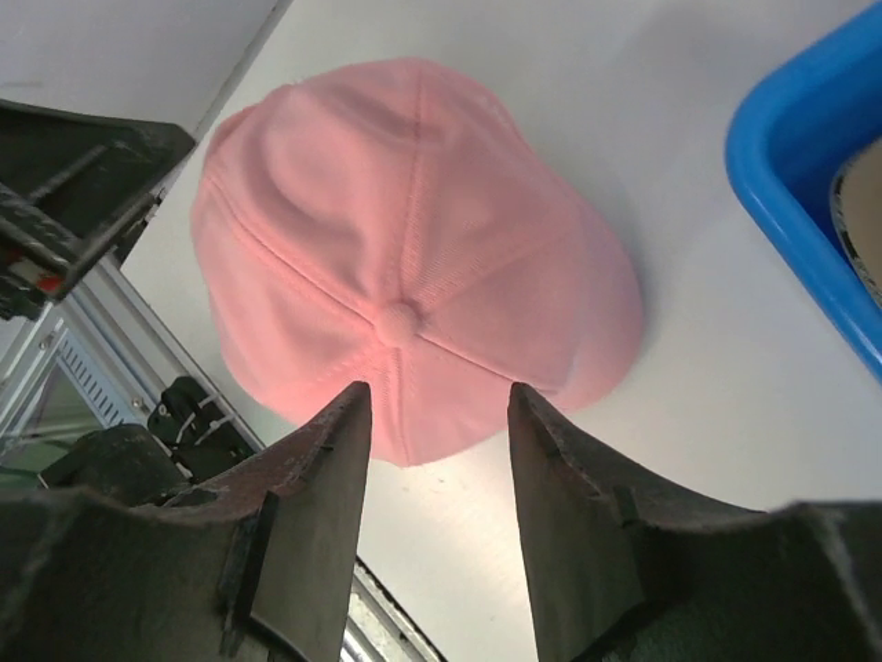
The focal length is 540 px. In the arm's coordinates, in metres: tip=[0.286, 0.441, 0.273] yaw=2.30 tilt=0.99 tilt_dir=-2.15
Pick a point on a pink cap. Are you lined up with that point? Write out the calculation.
Pink cap: at (387, 240)
Where the gripper would land if lowered vertically: (491, 382)
Error right in the picture ~ -0.028 m
Error up in the picture ~ 0.049 m
Picture right, in the arm's axes = (cos(yaw), sin(yaw)) = (cos(2.30), sin(2.30)) = (-0.666, 0.746)
Picture up, in the arm's axes = (-sin(yaw), cos(yaw)) = (-0.746, -0.666)
Move = error right * picture right + error up * picture up = -0.028 * (-0.666, 0.746) + 0.049 * (-0.746, -0.666) = (-0.018, -0.054) m
Target = tip + move = (0.286, 0.441) + (-0.018, -0.054) = (0.268, 0.387) m
Distance to move = sqrt((-0.018)**2 + (-0.054)**2) = 0.057 m
Lined up (within 0.02 m)? 0.057 >= 0.02, so no
